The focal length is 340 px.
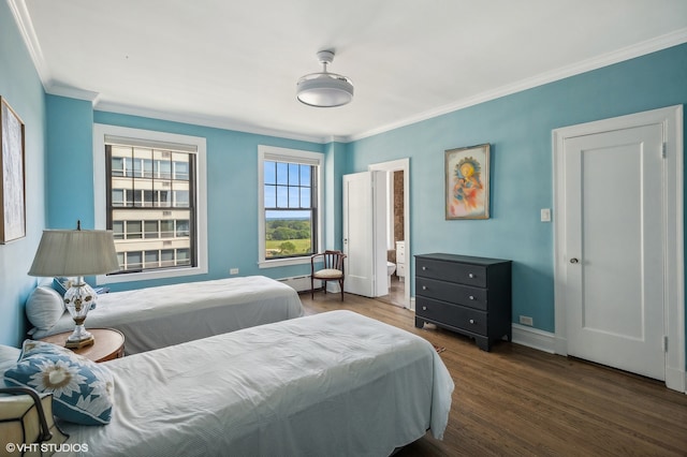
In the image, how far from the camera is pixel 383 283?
5.59 m

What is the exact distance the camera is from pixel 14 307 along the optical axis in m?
2.17

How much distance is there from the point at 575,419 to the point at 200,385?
2.33 metres

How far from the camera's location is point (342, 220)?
5.93 metres

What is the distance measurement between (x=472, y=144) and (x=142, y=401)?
392 cm

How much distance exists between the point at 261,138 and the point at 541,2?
13.1 feet

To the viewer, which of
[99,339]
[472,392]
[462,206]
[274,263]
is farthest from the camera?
[274,263]

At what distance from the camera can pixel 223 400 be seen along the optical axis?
133cm

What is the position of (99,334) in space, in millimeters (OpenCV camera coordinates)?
(-1647, 713, 2262)

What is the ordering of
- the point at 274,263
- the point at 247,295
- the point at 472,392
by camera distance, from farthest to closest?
the point at 274,263 → the point at 247,295 → the point at 472,392

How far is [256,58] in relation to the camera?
288 centimetres

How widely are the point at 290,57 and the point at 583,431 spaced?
3423 millimetres

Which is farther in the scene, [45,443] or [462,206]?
[462,206]

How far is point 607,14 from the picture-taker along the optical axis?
2.32 metres

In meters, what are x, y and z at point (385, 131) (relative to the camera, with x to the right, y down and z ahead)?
(0.65, -1.49, 5.16)

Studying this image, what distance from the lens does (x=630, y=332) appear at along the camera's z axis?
2814 millimetres

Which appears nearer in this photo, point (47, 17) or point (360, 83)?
point (47, 17)

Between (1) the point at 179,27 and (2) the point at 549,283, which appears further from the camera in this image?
(2) the point at 549,283

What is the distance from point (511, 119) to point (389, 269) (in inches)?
134

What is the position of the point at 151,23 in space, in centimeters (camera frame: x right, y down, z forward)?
(-135, -145, 237)

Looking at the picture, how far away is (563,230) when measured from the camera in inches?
126

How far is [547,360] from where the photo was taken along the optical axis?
3096mm

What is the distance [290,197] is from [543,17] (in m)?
4.21
